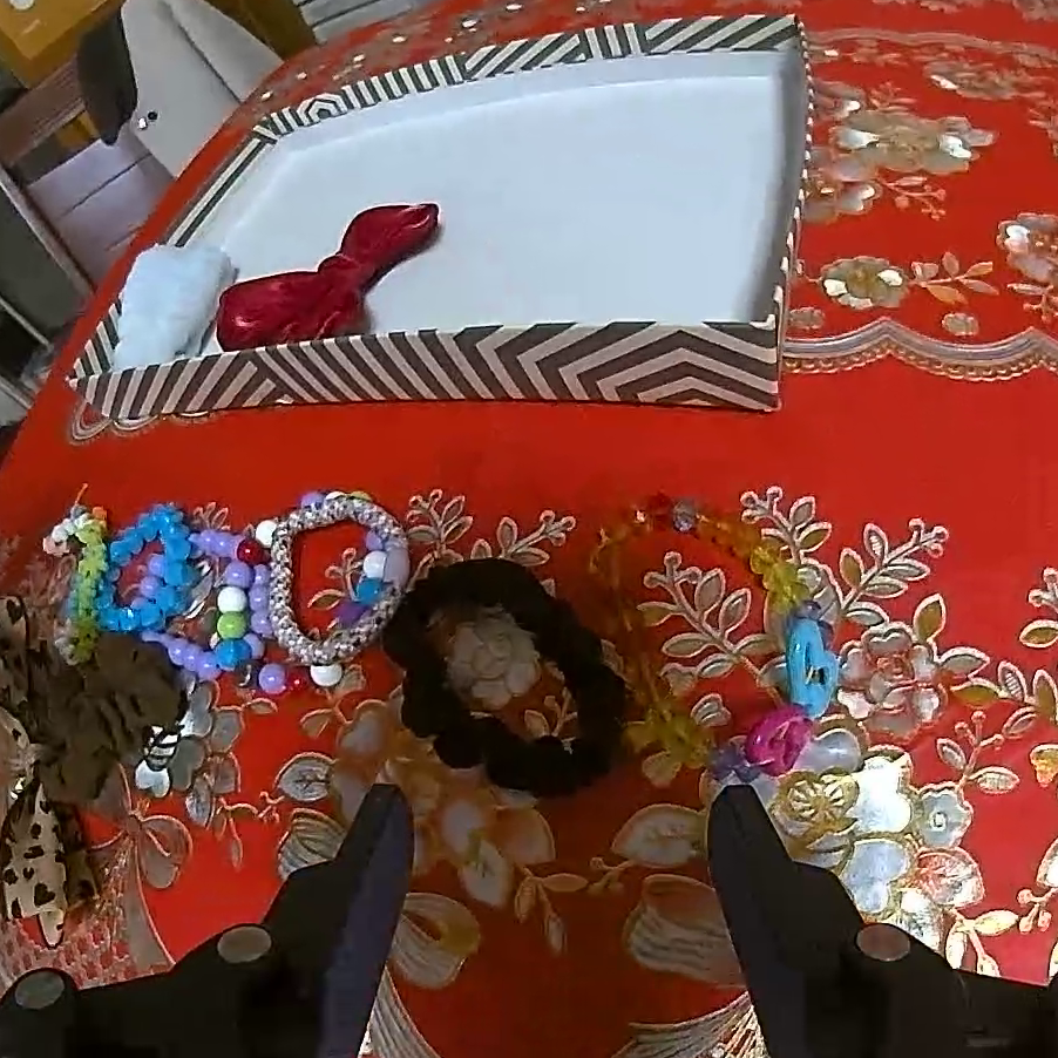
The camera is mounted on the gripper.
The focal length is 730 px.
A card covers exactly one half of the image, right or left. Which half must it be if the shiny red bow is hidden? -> left
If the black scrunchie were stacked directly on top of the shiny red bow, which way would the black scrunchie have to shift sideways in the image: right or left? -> left
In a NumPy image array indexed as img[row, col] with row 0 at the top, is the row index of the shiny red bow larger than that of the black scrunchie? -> no
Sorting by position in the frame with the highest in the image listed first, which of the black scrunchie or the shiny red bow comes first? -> the shiny red bow
